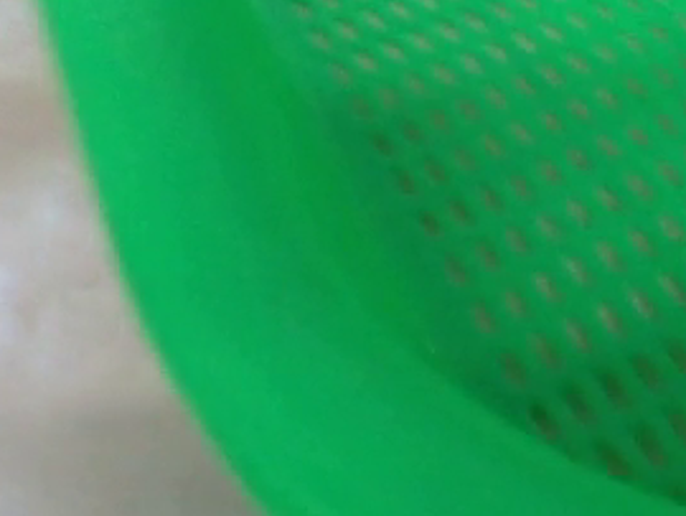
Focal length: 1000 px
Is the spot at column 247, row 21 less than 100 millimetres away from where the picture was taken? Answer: no
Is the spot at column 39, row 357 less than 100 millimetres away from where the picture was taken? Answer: no
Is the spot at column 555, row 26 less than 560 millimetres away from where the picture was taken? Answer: yes
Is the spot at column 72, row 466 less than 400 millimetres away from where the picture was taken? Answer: yes
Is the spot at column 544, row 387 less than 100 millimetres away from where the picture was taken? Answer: no
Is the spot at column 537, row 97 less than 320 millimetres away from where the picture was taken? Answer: yes
